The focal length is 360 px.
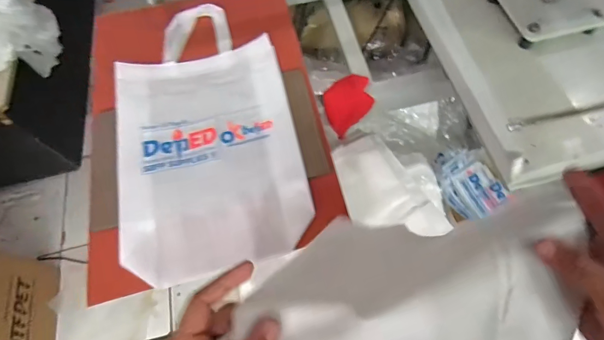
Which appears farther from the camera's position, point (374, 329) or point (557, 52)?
point (557, 52)

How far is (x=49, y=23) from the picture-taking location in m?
1.474

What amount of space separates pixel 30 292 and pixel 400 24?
1.699 m

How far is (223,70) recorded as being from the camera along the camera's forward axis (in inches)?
28.39

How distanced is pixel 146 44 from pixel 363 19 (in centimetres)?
107.9

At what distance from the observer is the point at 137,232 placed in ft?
1.912

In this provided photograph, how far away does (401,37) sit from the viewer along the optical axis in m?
1.542

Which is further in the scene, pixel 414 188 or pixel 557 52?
pixel 414 188

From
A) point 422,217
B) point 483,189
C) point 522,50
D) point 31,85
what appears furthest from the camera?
point 31,85

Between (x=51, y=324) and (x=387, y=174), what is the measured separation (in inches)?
51.14

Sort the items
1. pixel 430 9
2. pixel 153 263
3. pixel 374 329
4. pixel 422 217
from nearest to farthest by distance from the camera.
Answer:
pixel 374 329 → pixel 153 263 → pixel 430 9 → pixel 422 217

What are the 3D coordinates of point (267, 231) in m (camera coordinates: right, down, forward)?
(-0.051, 0.094, 0.567)

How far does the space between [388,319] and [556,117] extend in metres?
0.469

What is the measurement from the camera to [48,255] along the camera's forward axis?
5.125 ft

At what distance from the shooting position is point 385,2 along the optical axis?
1.488m

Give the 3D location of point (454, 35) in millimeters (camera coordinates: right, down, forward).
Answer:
(288, -253, 657)

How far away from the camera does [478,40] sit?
2.266 ft

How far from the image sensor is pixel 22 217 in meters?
1.614

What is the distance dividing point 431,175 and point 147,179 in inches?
27.49

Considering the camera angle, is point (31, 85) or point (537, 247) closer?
point (537, 247)

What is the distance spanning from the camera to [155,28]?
0.782 meters

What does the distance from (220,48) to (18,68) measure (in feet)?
3.549

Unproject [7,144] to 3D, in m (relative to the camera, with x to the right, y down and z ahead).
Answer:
(-1.101, -0.099, 1.481)
